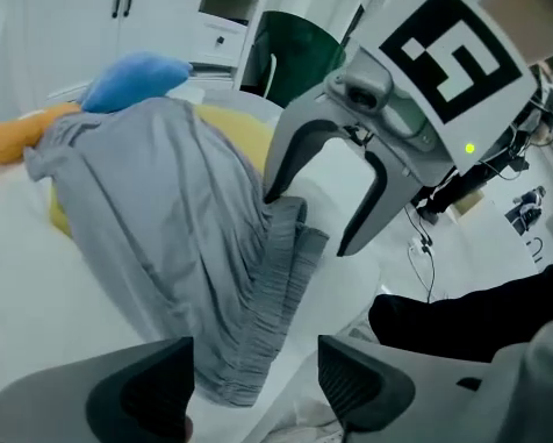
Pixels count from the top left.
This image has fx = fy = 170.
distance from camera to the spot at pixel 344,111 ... 11.6 cm.
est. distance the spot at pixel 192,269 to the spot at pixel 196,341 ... 5.9 cm.
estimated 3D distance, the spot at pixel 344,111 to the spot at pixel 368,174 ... 30.0 cm.
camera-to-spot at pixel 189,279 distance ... 12.7 cm.
